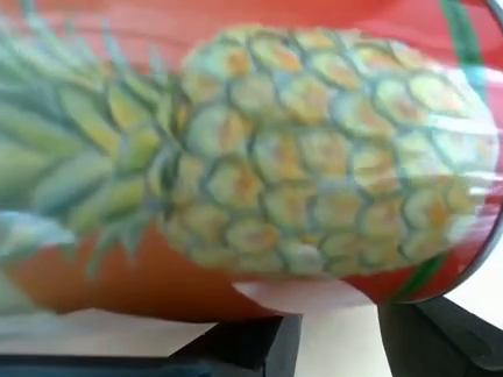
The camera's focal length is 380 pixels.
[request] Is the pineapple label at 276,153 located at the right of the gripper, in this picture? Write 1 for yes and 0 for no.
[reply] 0
